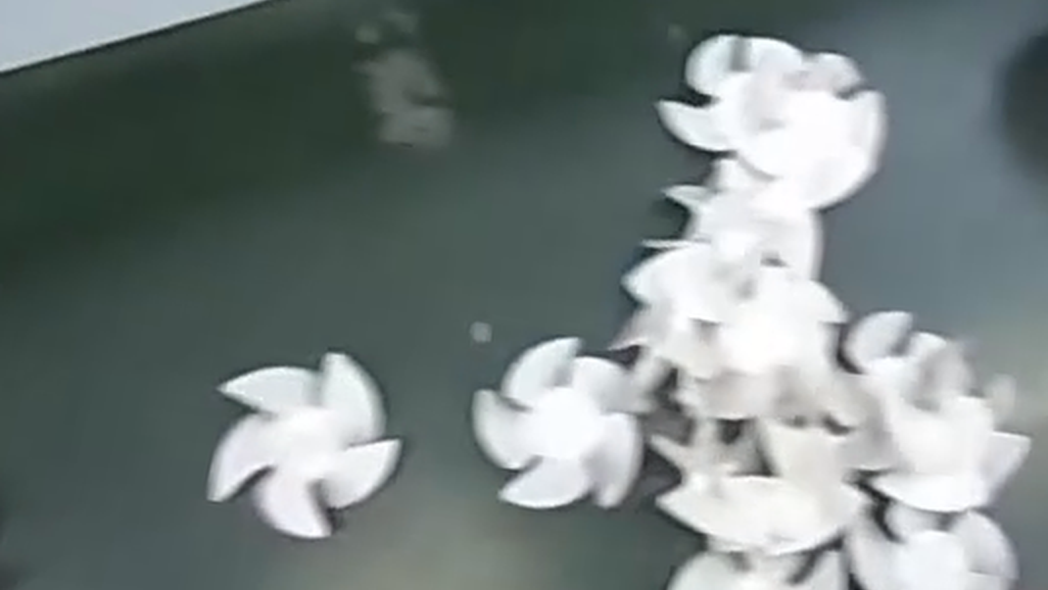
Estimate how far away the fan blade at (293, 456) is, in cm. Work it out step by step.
Opposite edges: (215, 450), (401, 450)
Physical span ≈ 4.6 cm
Apparent span = 401 - 215 = 186 px
Focal length ≈ 1320 px
Depth = focal length * physical span / apparent span = 1320 * 4.6 / 186 = 32.6 cm
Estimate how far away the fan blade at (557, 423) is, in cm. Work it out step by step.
Opposite edges: (556, 338), (556, 508)
Physical span ≈ 4.3 cm
Apparent span = 508 - 338 = 170 px
Depth = focal length * physical span / apparent span = 1320 * 4.3 / 170 = 33.4 cm
